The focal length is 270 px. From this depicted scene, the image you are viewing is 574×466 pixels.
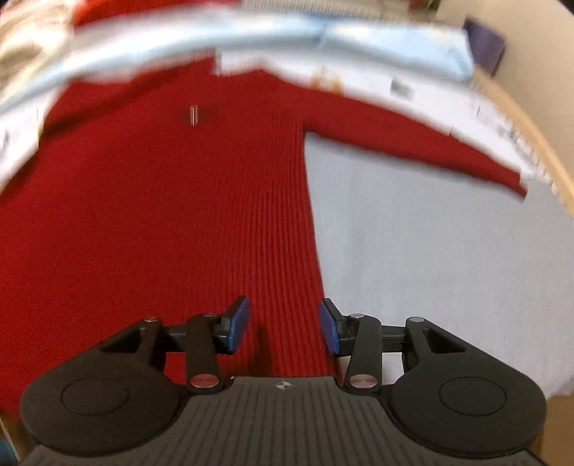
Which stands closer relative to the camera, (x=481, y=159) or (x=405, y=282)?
(x=405, y=282)

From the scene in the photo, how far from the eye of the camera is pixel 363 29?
610 mm

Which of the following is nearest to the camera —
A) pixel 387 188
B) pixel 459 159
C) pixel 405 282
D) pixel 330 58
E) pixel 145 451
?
pixel 145 451

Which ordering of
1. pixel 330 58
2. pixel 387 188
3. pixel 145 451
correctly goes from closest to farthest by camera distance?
1. pixel 145 451
2. pixel 387 188
3. pixel 330 58

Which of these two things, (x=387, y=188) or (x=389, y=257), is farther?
(x=387, y=188)

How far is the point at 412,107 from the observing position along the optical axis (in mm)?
429

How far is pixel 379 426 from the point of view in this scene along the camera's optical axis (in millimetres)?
42

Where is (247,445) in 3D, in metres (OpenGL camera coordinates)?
(-0.007, -0.038, -0.039)

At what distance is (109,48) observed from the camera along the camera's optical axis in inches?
20.45

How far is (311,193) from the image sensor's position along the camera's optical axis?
0.291 m

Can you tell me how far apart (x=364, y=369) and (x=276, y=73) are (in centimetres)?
51.6

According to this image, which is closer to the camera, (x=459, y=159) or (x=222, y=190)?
(x=222, y=190)

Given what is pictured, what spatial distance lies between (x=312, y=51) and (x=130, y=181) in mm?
531

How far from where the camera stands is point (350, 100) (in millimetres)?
402

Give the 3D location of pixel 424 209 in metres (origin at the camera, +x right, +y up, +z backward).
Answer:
(0.169, 0.040, -0.295)

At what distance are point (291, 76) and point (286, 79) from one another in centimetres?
2.4

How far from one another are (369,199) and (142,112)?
0.368 metres

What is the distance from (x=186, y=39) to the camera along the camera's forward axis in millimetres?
539

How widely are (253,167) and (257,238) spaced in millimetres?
96

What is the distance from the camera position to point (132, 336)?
78 millimetres

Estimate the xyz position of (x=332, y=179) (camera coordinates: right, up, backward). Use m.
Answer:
(0.055, 0.073, -0.305)

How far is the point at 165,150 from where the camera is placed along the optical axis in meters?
0.299

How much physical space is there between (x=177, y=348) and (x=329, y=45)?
0.746 meters
